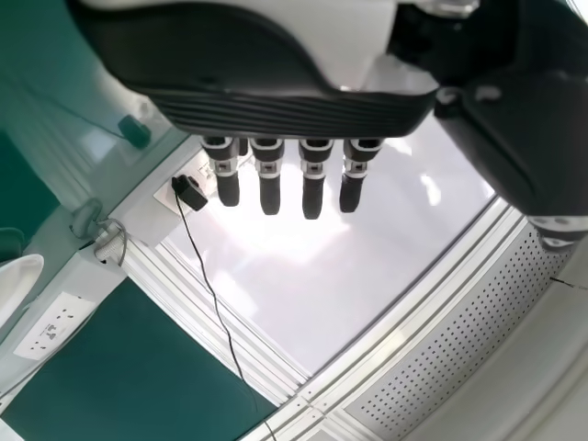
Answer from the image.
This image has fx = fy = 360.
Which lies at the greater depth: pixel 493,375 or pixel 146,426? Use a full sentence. Of pixel 493,375 and pixel 146,426, the more remote from the camera is pixel 493,375.
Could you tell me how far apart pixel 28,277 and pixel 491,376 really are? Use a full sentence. Pixel 491,376 lies at a distance from pixel 28,277 of about 1027 millimetres.
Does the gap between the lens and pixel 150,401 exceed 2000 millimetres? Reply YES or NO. NO.
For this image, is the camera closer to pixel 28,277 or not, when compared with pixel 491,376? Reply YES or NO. YES.
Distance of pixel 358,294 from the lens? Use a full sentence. The estimated depth of pixel 358,294 from the camera is 780 millimetres.
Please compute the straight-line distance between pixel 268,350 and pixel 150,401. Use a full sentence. The segment joining pixel 268,350 and pixel 150,401 has a length of 304 millimetres.
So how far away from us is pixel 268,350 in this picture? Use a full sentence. The z-distance from the camera to pixel 268,350 is 746 millimetres.
